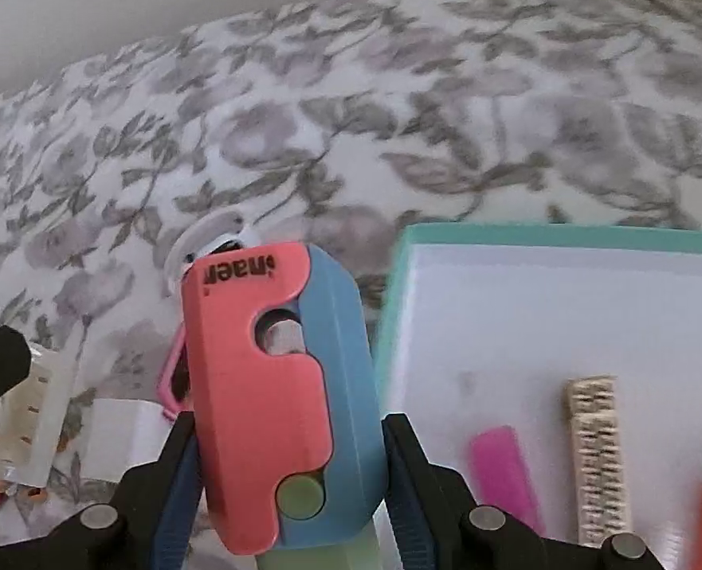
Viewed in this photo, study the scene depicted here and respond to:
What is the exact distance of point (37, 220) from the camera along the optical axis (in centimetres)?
34.9

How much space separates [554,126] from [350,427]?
232 millimetres

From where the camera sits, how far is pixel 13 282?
0.310m

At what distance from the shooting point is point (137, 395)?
0.240 meters

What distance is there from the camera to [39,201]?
363mm

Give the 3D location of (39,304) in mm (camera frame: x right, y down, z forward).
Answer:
(-216, 13, 292)

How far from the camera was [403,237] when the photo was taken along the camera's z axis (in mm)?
213

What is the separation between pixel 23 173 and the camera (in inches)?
15.80

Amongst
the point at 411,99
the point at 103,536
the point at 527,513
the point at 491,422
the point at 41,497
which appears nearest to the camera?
the point at 103,536

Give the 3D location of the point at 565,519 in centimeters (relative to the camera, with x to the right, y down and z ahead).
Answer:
(8.7, 9.0, 16.3)

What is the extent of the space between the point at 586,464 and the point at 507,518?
105 millimetres

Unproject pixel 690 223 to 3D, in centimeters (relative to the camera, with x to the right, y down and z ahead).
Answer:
(18.2, -3.3, 21.4)

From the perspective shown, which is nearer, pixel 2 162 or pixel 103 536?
pixel 103 536

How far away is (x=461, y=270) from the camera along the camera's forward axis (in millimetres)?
229

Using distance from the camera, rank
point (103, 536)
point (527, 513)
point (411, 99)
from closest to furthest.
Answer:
point (103, 536) < point (527, 513) < point (411, 99)

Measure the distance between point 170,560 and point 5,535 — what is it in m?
0.237

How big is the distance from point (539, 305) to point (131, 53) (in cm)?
48.8

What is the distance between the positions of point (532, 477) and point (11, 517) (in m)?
0.279

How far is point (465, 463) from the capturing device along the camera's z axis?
0.609 feet

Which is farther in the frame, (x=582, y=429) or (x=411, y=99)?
(x=411, y=99)

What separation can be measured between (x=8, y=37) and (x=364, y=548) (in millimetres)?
752

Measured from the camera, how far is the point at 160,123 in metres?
0.365

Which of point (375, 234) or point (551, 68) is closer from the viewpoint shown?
point (375, 234)
